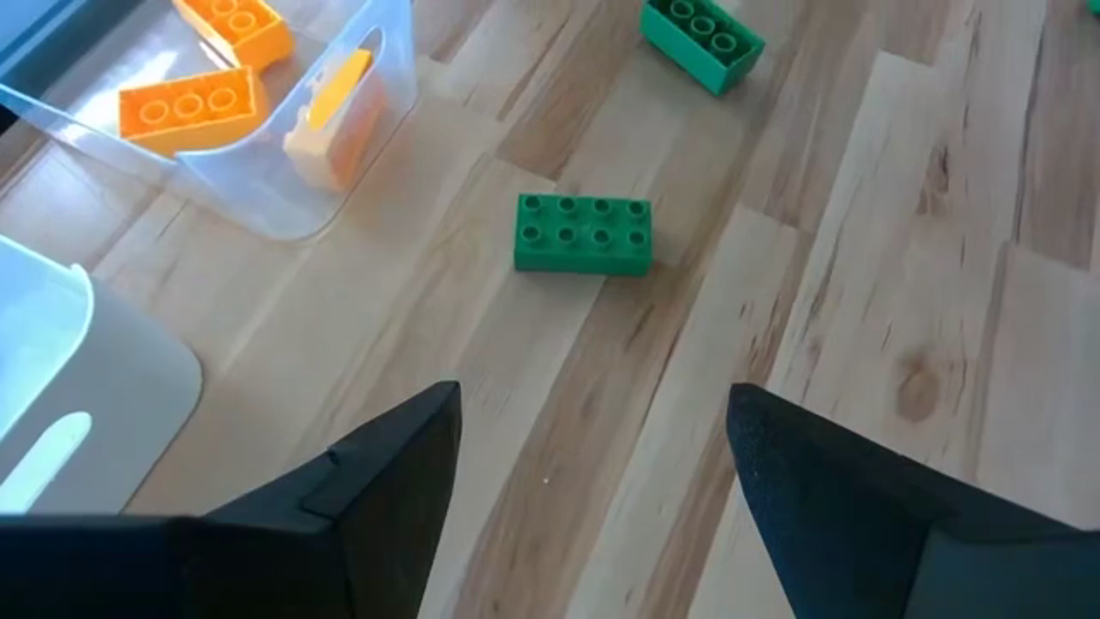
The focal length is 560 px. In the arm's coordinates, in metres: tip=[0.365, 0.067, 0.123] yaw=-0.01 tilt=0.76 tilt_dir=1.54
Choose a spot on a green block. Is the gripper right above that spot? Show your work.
Green block: pixel (581, 234)
Spot straight below the gripper: (571, 490)
Error right in the picture ≈ 0.005 m
Error up in the picture ≈ 0.112 m
Picture right, in the arm's axes = (cos(yaw), sin(yaw)) = (cos(-0.01), sin(-0.01)) = (1.000, -0.010)
Picture up, in the arm's axes = (-sin(yaw), cos(yaw)) = (0.010, 1.000)
Move = error right × picture right + error up × picture up = 0.005 × (1.000, -0.010) + 0.112 × (0.010, 1.000) = (0.006, 0.112) m
Target = tip + move = (0.365, 0.067) + (0.006, 0.112) = (0.371, 0.179) m
Distance to move = √(0.006² + 0.112²) = 0.112 m
Lined up (within 0.02 m)? 0.112 ≥ 0.02, so no
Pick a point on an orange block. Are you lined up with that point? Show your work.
Orange block: pixel (196, 112)
Spot straight below the gripper: (571, 490)
Error right in the picture ≈ -0.184 m
Error up in the picture ≈ 0.172 m
Picture right, in the arm's axes = (cos(yaw), sin(yaw)) = (cos(-0.01), sin(-0.01)) = (1.000, -0.010)
Picture up, in the arm's axes = (-sin(yaw), cos(yaw)) = (0.010, 1.000)
Move = error right × picture right + error up × picture up = -0.184 × (1.000, -0.010) + 0.172 × (0.010, 1.000) = (-0.182, 0.174) m
Target = tip + move = (0.365, 0.067) + (-0.182, 0.174) = (0.183, 0.241) m
Distance to move = √((-0.182)² + 0.174²) = 0.252 m
Lined up (within 0.02 m)? 0.252 ≥ 0.02, so no
